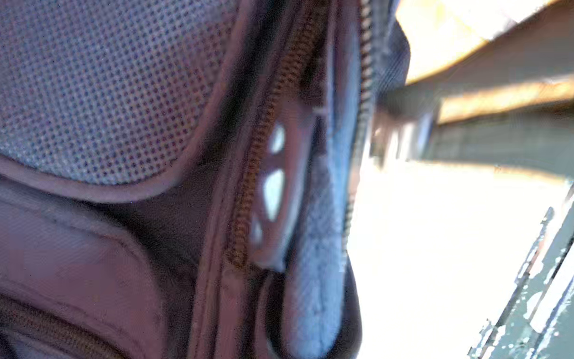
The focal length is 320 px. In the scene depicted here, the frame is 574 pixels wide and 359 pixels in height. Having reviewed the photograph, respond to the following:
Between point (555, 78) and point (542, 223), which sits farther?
point (542, 223)

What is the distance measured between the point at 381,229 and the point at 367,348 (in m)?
0.090

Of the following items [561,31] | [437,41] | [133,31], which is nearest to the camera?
[561,31]

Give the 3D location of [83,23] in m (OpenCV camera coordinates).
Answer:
(-0.050, -0.036, 0.076)

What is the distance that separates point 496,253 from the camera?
0.284m

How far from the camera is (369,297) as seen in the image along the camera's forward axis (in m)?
0.258

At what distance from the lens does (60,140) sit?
3.10 inches

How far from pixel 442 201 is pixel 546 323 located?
16.5 cm

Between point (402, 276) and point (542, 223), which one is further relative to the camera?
point (542, 223)

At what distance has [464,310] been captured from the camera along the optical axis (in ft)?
0.924

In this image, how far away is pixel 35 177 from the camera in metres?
0.080

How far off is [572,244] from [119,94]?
396 mm

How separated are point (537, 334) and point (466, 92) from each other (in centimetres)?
35.1

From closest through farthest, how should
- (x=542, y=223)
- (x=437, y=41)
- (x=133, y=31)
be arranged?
(x=133, y=31) → (x=437, y=41) → (x=542, y=223)

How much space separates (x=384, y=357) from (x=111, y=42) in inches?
11.07

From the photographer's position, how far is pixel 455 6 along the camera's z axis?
243 mm

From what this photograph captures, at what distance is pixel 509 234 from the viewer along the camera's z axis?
0.285 meters

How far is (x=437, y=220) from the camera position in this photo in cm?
26.6

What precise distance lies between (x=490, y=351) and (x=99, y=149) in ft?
1.142

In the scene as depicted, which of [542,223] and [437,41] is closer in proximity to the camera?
[437,41]

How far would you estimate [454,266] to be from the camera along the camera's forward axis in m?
0.274

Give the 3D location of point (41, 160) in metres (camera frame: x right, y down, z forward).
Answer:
(-0.061, -0.005, 0.079)

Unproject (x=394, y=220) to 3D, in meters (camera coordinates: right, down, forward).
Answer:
(0.086, 0.030, 0.256)
